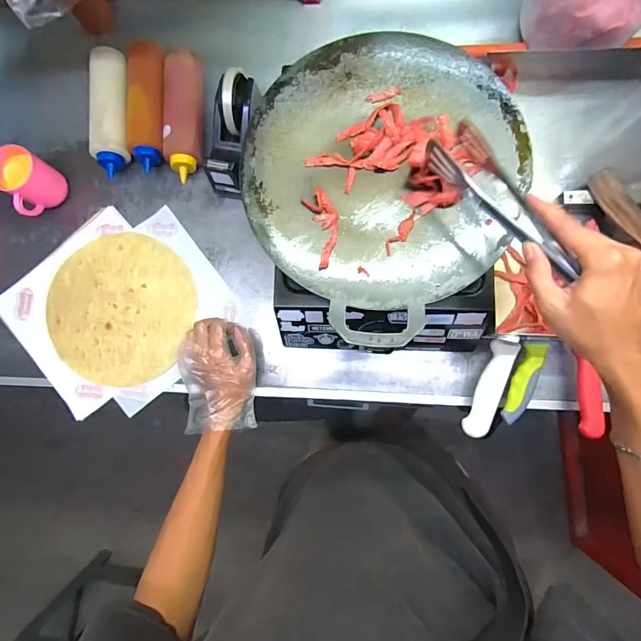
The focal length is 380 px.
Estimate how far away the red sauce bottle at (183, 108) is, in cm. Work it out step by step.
Edges: (183, 49), (182, 184)
Actual span ~ 22.0 cm
Span in pixels = sqrt((183 - 182)**2 + (184 - 49)**2) = 135 px
Distance from the camera = focal length * actual span / span in pixels = 380 * 22.0 / 135 = 61.9 cm
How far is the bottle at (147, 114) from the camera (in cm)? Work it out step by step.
Edges: (146, 40), (144, 172)
Actual span ~ 21.8 cm
Span in pixels = sqrt((146 - 144)**2 + (172 - 40)**2) = 132 px
Distance from the camera = focal length * actual span / span in pixels = 380 * 21.8 / 132 = 62.8 cm
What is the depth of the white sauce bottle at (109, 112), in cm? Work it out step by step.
Edges: (104, 45), (111, 179)
Actual span ~ 22.3 cm
Span in pixels = sqrt((111 - 104)**2 + (179 - 45)**2) = 134 px
Distance from the camera = focal length * actual span / span in pixels = 380 * 22.3 / 134 = 63.2 cm
